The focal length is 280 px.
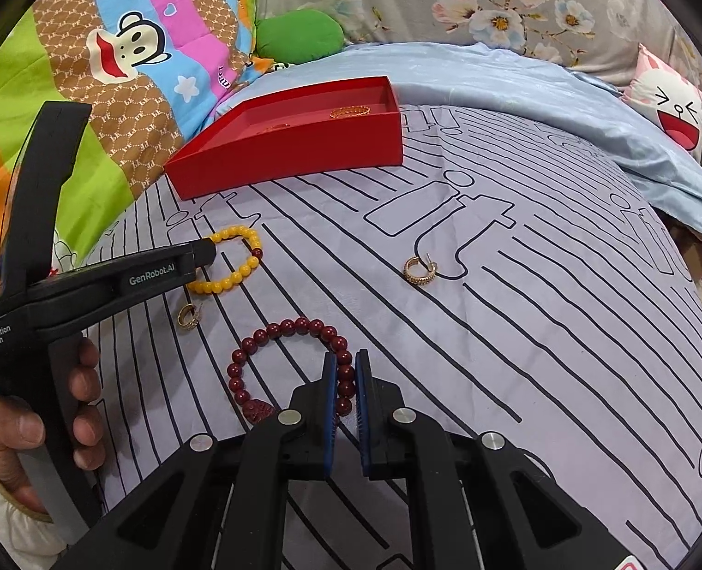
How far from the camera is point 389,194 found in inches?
8.12

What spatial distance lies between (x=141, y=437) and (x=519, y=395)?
193mm

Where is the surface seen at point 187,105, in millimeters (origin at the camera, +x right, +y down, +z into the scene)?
(-302, -336, 389)

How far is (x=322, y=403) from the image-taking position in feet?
0.270

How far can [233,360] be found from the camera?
0.133 meters

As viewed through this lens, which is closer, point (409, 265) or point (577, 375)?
point (577, 375)

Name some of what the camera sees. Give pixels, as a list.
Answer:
- red bracelet [290, 327]

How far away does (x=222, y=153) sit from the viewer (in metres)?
0.226

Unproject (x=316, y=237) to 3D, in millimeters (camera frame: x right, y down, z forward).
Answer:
(-23, -31, 187)

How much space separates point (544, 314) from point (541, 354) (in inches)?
0.95

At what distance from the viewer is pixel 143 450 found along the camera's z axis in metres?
0.104

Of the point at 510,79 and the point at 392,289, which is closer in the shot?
the point at 392,289

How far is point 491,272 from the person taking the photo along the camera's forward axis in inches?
5.79

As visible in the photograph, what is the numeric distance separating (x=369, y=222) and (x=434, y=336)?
9.3cm

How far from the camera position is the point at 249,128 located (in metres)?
0.400

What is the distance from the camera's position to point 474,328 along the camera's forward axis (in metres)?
0.128

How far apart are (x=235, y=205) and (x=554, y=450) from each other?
28.1 cm

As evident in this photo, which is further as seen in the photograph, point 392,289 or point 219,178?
point 219,178
